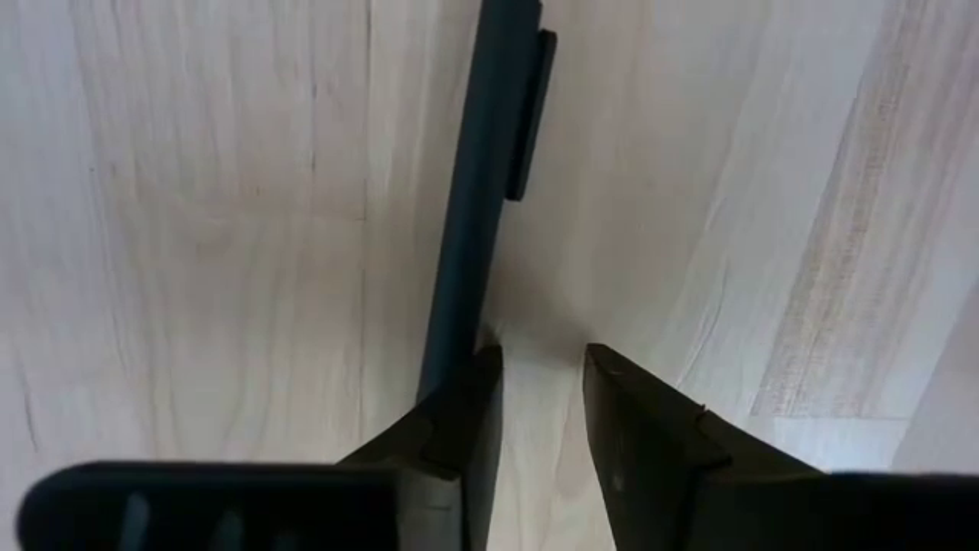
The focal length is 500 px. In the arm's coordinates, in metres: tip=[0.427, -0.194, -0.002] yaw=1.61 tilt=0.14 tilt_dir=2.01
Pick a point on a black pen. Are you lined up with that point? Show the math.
Black pen: pixel (474, 199)
Where the gripper would land: (538, 363)
Error right in the image: about -0.015 m
Error up in the image: about 0.038 m
Image right, in the arm's axes = (cos(yaw), sin(yaw)) = (cos(1.61), sin(1.61)) = (-0.039, 0.999)
Image up, in the arm's axes = (-sin(yaw), cos(yaw)) = (-0.999, -0.039)
Move = error right * image right + error up * image up = -0.015 * (-0.039, 0.999) + 0.038 * (-0.999, -0.039) = (-0.037, -0.016) m
Goal = tip + move = (0.427, -0.194) + (-0.037, -0.016) = (0.390, -0.210) m
Distance to move = sqrt((-0.037)^2 + (-0.016)^2) = 0.040 m
Lined up (within 0.02 m)? 0.040 >= 0.02, so no
